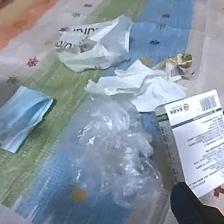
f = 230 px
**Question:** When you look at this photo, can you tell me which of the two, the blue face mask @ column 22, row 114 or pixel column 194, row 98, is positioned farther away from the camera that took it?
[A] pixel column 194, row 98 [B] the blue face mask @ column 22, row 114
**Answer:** B

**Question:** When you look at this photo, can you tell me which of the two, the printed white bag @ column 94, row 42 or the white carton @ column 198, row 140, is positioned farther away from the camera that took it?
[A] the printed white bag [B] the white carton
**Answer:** A

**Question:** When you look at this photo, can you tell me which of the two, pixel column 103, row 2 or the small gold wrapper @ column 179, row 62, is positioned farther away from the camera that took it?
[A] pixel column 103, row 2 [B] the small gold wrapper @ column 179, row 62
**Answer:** A

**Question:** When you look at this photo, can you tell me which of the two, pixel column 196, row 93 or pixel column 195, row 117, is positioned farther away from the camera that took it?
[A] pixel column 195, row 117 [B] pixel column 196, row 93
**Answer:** B

